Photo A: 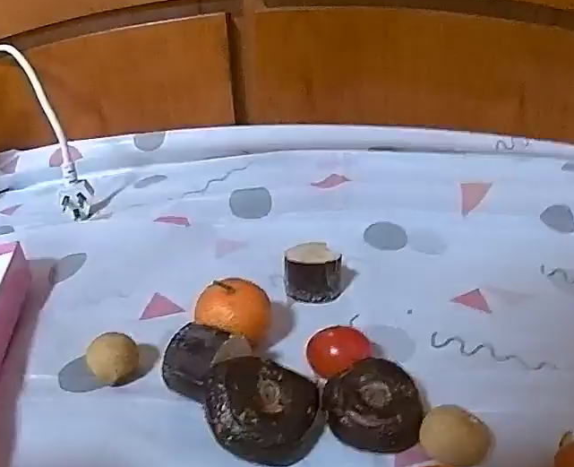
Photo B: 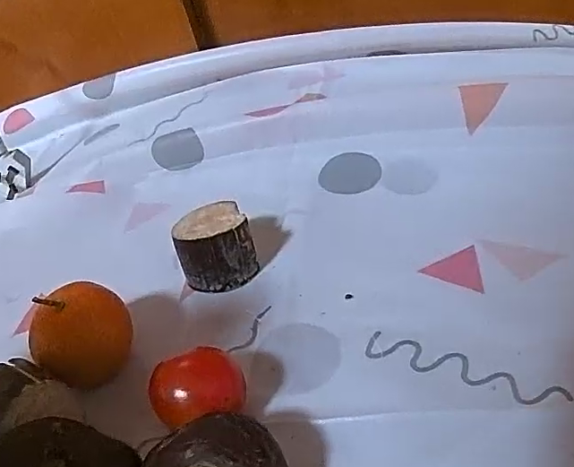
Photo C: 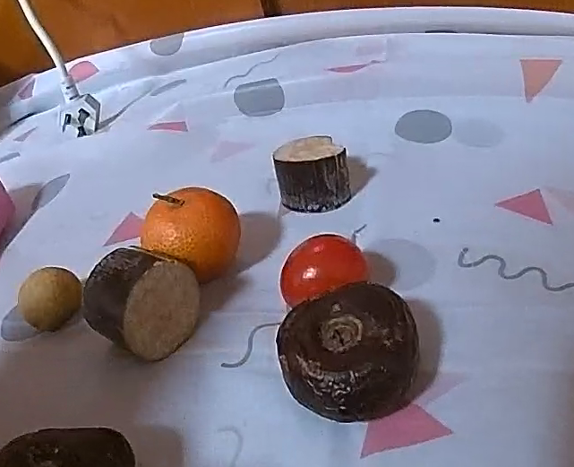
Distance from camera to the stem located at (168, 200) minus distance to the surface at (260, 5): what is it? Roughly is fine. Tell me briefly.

Looks like -9 inches.

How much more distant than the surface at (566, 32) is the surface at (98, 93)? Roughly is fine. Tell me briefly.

The gap is 4 inches.

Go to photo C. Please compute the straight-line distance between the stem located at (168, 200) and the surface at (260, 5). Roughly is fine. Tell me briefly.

~12 inches

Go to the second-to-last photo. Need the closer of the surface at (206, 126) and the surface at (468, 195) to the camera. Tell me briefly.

Looks like the surface at (468, 195).

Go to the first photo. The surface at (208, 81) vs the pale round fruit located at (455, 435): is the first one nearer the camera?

No

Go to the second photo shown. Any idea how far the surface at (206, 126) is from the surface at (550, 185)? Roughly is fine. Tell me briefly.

That's roughly 7 inches.

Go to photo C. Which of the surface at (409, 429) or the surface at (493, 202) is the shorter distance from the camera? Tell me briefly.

The surface at (409, 429) is in front.

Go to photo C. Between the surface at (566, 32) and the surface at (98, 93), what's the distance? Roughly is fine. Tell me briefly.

That's roughly 15 inches.

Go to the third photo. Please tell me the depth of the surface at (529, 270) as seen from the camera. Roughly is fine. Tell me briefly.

It's about 8 inches away.

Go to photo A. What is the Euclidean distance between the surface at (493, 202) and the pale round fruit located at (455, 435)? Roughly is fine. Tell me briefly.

~9 inches

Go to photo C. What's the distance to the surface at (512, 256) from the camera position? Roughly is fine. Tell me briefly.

The depth is 8 inches.

